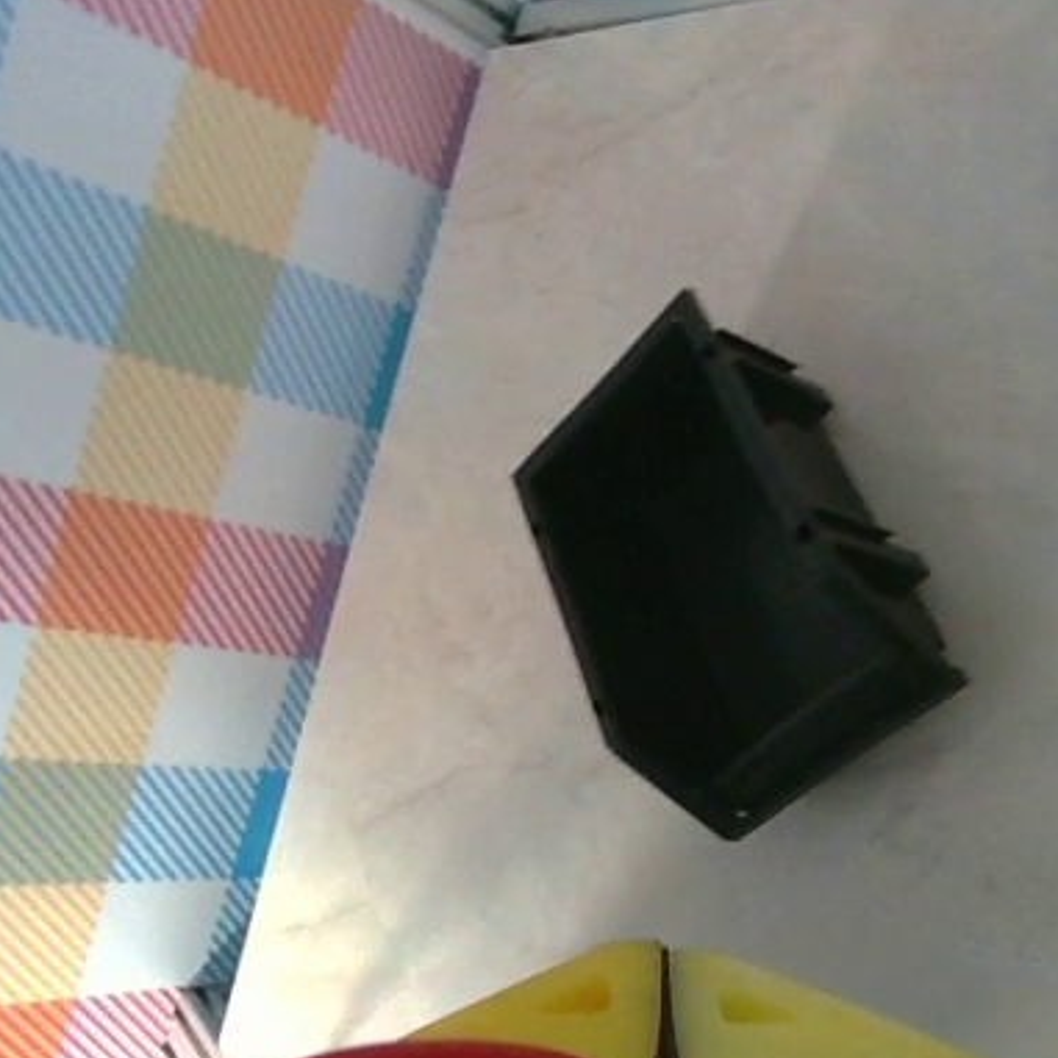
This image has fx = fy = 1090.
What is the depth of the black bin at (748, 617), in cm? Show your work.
True size ≈ 18.4 cm
Opposite edges: (606, 379), (834, 770)
Size in the image = √((834 − 606)² + (770 − 379)²) = 453 px
Depth = focal length × true size / size in the image = 1090 × 18.4 / 453 = 44.3 cm
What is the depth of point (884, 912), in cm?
41.4
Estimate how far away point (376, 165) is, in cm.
72.9
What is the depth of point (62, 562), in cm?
66.7
